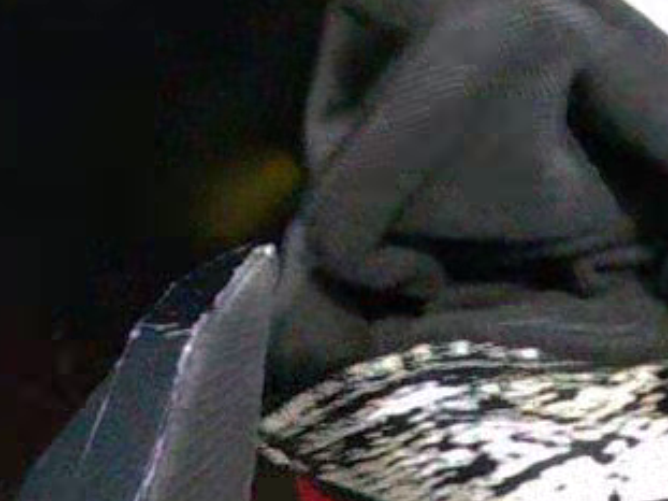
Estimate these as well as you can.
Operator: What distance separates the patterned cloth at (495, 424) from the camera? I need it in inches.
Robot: roughly 5.0 in
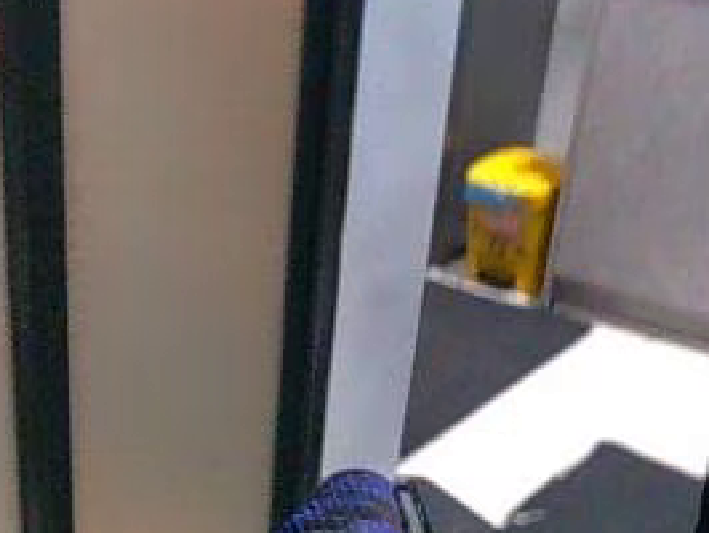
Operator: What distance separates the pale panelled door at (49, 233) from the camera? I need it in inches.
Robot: roughly 33.4 in
